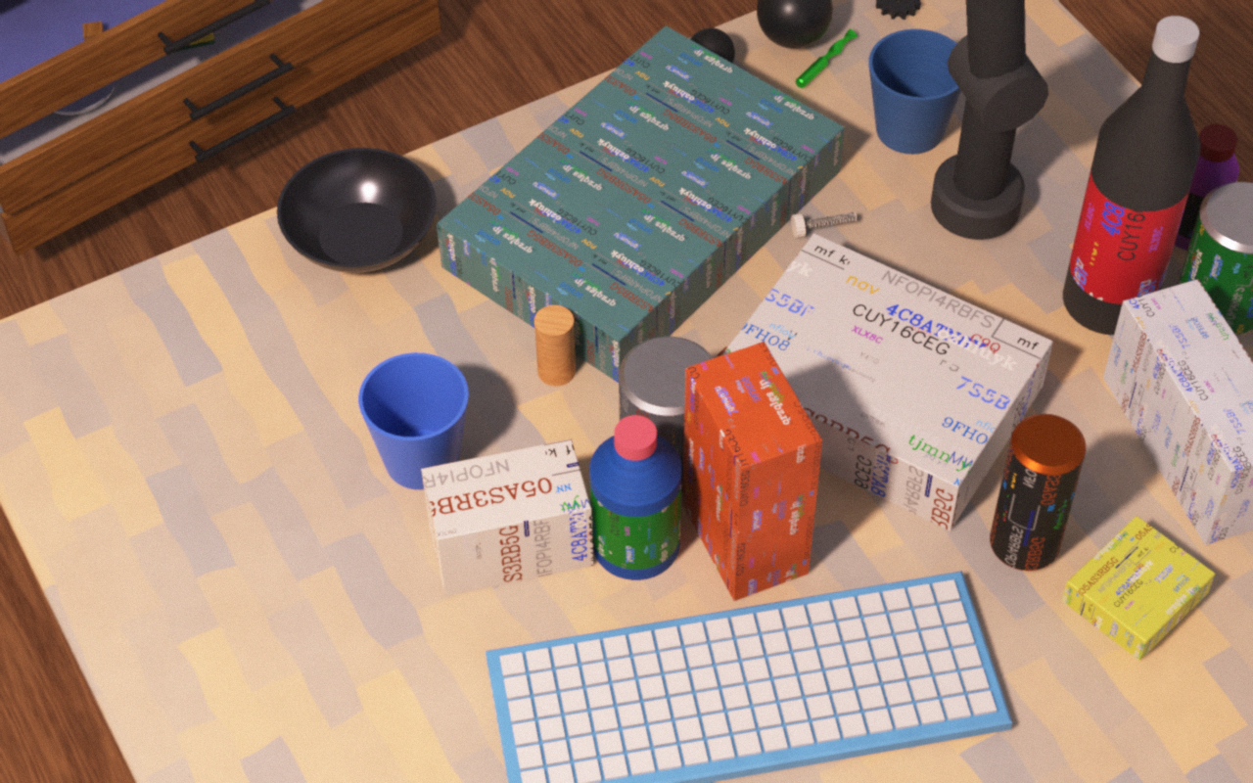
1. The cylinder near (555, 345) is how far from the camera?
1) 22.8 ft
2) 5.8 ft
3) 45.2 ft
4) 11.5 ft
2
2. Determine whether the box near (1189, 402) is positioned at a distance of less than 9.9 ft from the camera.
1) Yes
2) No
1
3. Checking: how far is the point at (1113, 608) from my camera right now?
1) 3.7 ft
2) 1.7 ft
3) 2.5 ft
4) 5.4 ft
4
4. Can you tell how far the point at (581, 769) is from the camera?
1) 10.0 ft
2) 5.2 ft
2
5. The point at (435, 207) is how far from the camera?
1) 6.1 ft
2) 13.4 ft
1
